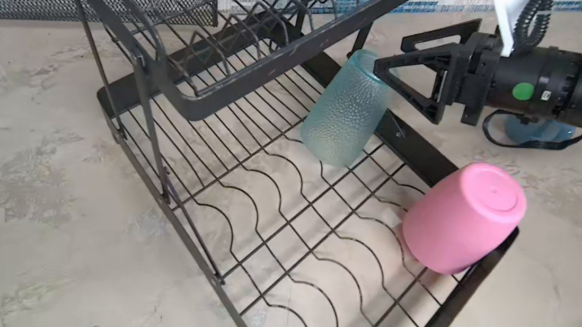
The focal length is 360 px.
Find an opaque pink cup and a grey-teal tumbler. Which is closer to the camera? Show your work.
Opaque pink cup: pixel (470, 212), depth: about 31.4 cm
Grey-teal tumbler: pixel (339, 125), depth: about 41.8 cm
Depths: 31.4 < 41.8
Closer to the camera: opaque pink cup
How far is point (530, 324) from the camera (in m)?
0.382
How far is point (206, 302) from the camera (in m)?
0.366
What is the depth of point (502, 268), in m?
0.411
